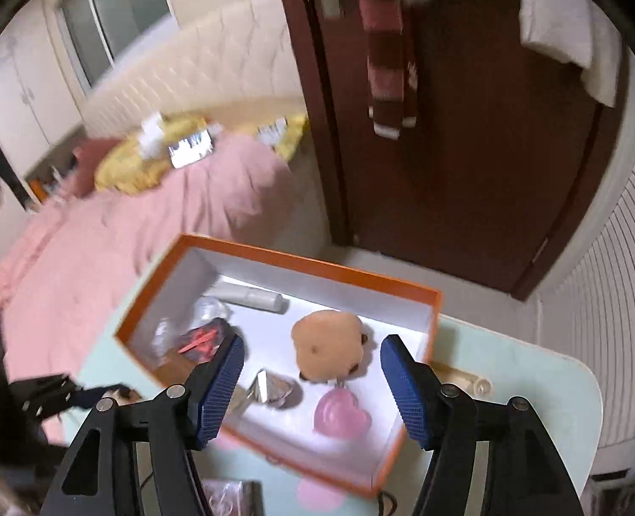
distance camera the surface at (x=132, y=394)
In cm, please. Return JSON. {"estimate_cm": 15.8}
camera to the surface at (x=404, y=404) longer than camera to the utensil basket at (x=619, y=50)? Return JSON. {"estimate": null}
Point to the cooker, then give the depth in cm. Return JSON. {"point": null, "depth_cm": null}
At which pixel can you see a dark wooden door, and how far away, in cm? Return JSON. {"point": [461, 158], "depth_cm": 53.8}
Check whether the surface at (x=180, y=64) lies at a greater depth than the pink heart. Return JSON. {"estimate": true}
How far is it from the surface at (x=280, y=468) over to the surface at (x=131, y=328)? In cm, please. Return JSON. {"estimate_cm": 18.1}
